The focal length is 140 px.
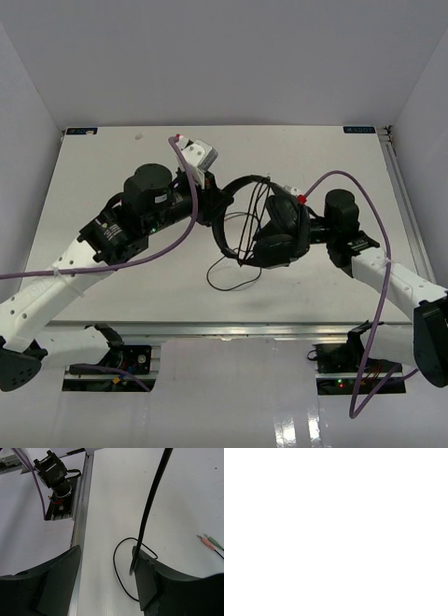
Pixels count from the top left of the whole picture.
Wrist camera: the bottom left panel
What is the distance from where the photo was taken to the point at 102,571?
0.33m

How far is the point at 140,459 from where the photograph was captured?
53.4 centimetres

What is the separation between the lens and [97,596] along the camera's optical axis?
0.30m

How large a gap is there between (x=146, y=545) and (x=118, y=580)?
0.11 metres

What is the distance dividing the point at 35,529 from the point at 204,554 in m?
0.50

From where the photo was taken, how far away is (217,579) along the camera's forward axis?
0.120ft

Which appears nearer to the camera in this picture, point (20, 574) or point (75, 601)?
point (20, 574)

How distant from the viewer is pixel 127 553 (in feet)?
1.11

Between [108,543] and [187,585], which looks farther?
[108,543]

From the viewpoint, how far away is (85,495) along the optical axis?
20.44 inches

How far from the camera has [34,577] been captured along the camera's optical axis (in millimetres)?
66

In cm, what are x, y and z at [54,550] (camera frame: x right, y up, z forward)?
(-16.7, -4.8, 39.8)

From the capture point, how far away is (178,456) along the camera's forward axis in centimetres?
48.6

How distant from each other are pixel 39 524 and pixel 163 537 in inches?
16.18

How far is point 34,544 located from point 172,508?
43.1cm

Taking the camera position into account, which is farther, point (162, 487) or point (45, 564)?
point (162, 487)

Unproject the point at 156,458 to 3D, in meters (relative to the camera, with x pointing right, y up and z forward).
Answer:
(0.167, 0.287, 0.512)
